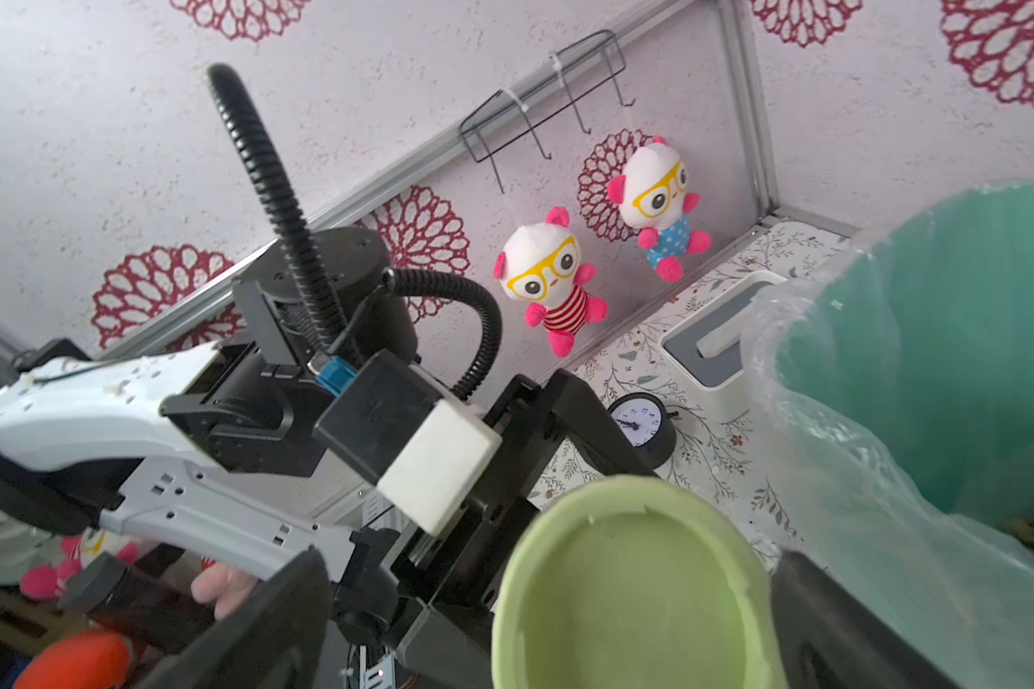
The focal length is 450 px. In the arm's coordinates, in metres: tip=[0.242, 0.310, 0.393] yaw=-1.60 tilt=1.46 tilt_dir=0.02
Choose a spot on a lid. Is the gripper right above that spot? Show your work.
Lid: at (633, 612)
Where the gripper would land: (624, 663)
Offset right in the image ≈ 0.005 m
Offset up in the image ≈ 0.009 m
Image right, in the arm's axes = (cos(yaw), sin(yaw)) = (cos(-1.60), sin(-1.60)) = (-0.029, -1.000)
Image up, in the arm's axes = (-sin(yaw), cos(yaw)) = (1.000, -0.029)
Move = offset right · image right + offset up · image up = 0.005 · (-0.029, -1.000) + 0.009 · (1.000, -0.029) = (0.009, -0.005) m
Goal = tip + move = (0.242, 0.310) + (0.009, -0.005) = (0.251, 0.305) m
Distance to move = √(0.009² + (-0.005)²) = 0.010 m
Lined up (within 0.02 m)? 0.010 < 0.02, so yes
